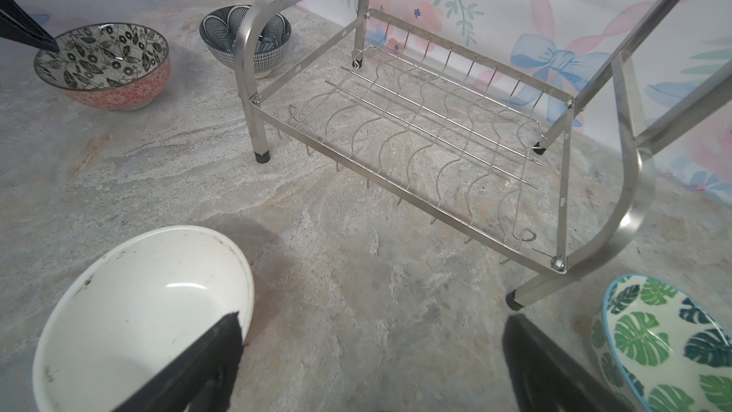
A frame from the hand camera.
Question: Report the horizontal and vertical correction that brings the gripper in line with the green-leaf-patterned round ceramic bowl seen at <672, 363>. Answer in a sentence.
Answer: Correction is 10.9 inches right and 6.8 inches down.

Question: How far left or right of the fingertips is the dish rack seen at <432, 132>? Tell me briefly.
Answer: Around 3.5 inches right.

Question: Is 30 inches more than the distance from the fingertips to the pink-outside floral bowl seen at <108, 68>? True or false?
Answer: true

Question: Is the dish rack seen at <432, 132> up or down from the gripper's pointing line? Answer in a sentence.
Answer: Move the gripper down.

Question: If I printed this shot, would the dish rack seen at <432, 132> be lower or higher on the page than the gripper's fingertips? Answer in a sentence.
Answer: The dish rack seen at <432, 132> is higher in the shot.

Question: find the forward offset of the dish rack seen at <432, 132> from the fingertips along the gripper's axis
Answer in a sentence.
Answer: That'd be 12.5 inches.

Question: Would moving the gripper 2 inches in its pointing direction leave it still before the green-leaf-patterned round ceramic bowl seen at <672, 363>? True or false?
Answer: true

